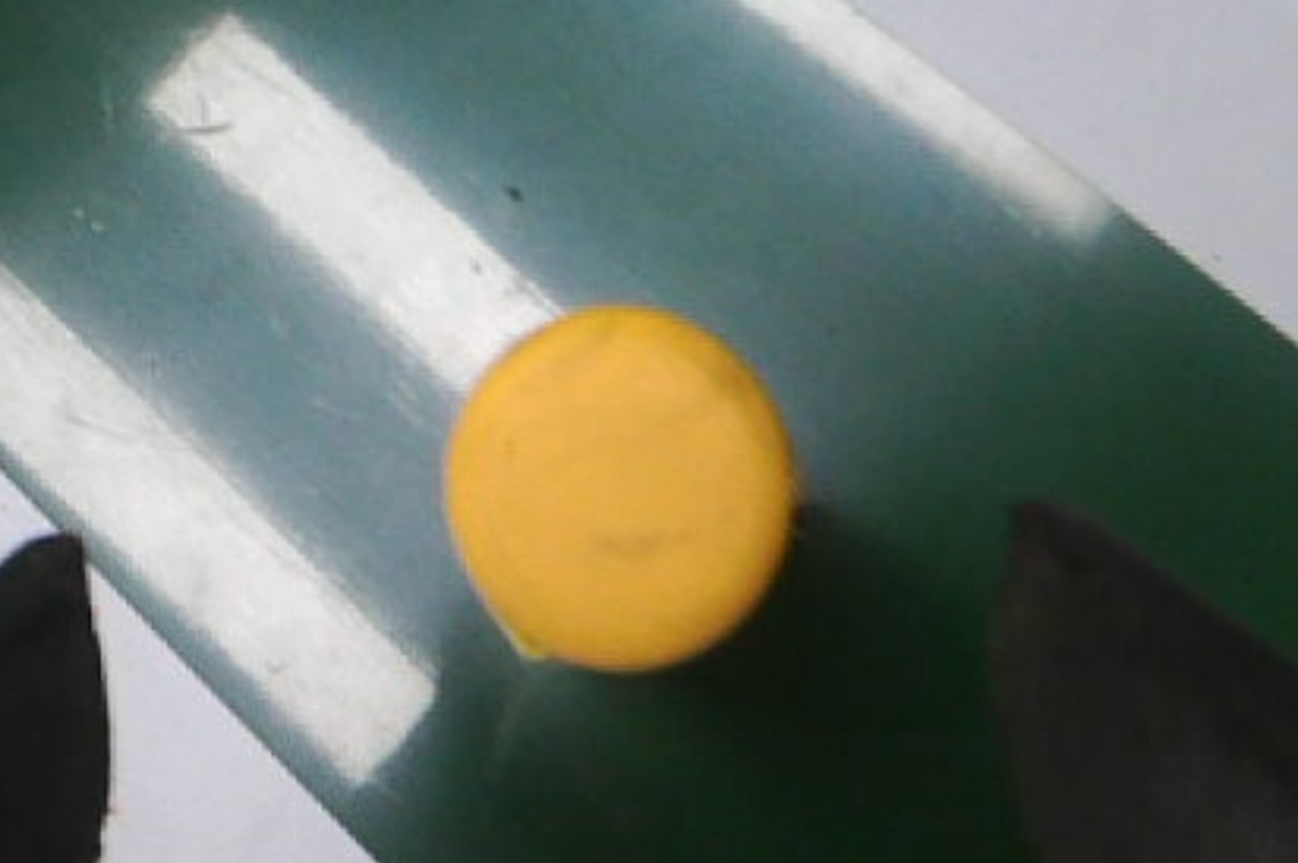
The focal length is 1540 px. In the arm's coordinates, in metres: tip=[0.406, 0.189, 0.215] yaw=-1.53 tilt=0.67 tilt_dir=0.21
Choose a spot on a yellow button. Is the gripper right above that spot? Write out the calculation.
Yellow button: pixel (619, 455)
Going straight down, the gripper lands at: (617, 648)
Error right in the picture ≈ 0.002 m
Error up in the picture ≈ 0.019 m
Picture right, in the arm's axes = (cos(yaw), sin(yaw)) = (cos(-1.53), sin(-1.53)) = (0.041, -0.999)
Picture up, in the arm's axes = (-sin(yaw), cos(yaw)) = (0.999, 0.041)
Move = error right * picture right + error up * picture up = 0.002 * (0.041, -0.999) + 0.019 * (0.999, 0.041) = (0.019, -0.001) m
New position = tip + move = (0.406, 0.189) + (0.019, -0.001) = (0.425, 0.188) m
Length of the move = sqrt(0.019^2 + (-0.001)^2) = 0.019 m
Lined up (within 0.02 m)? 0.019 < 0.02, so yes
